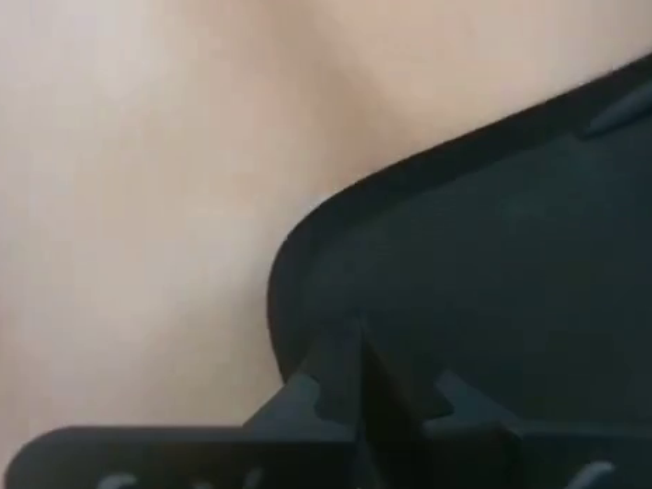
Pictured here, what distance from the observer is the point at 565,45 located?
0.433 feet

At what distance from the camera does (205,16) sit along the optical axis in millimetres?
128

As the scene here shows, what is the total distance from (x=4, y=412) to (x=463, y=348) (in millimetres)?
124

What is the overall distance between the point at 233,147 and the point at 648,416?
13.5cm

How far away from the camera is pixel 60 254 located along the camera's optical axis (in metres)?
0.12

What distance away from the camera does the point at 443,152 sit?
0.13 metres

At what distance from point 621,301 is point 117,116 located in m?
0.15

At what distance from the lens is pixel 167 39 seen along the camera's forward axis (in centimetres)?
12.7

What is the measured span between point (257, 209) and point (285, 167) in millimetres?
14

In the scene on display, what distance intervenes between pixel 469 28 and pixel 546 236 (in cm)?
6.3

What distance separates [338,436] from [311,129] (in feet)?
0.34

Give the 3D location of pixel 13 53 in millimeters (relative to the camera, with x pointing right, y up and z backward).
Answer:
(-87, 53, -125)

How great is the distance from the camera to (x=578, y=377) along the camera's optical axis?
0.405ft

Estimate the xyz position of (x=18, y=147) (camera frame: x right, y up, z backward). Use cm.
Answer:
(-8.5, 2.7, -12.3)

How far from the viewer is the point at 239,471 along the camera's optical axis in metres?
0.04

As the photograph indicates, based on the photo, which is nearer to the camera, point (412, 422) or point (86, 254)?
point (412, 422)

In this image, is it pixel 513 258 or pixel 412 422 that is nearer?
pixel 412 422

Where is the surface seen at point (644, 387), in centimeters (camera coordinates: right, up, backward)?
(8.7, -3.9, -12.3)

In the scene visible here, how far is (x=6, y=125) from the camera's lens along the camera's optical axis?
0.12 meters

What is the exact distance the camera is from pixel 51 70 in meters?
0.12
